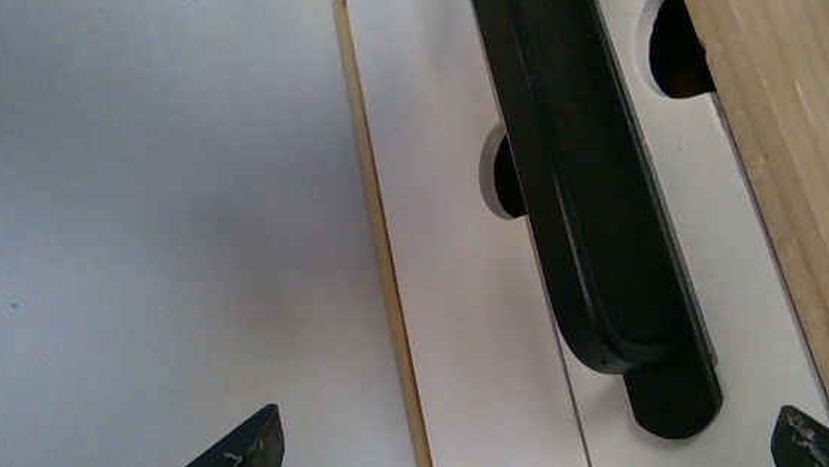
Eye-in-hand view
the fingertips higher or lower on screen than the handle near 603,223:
lower
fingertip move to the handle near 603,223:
right 3.0 centimeters, up 0.1 centimeters, forward 8.2 centimeters
